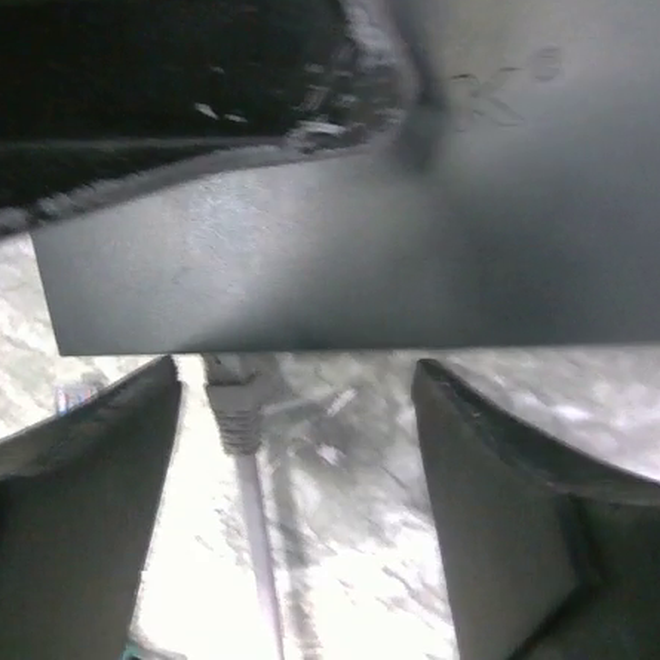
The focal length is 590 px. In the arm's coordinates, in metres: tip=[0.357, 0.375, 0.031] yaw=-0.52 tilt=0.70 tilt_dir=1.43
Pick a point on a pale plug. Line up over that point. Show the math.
Pale plug: at (232, 393)
Where the gripper would land: (309, 358)
Gap right in the image ≈ -0.017 m
Gap up in the image ≈ -0.008 m
Image right, in the arm's axes = (cos(yaw), sin(yaw)) = (cos(-0.52), sin(-0.52)) = (0.868, -0.497)
Image up, in the arm's axes = (-sin(yaw), cos(yaw)) = (0.497, 0.868)
Move = gap right × image right + gap up × image up = -0.017 × (0.868, -0.497) + (-0.008) × (0.497, 0.868) = (-0.019, 0.002) m
Target = tip + move = (0.357, 0.375) + (-0.019, 0.002) = (0.338, 0.377) m
Distance to move = √((-0.019)² + 0.002²) = 0.019 m
Lined up before moving (within 0.02 m)? 0.019 < 0.02, so yes
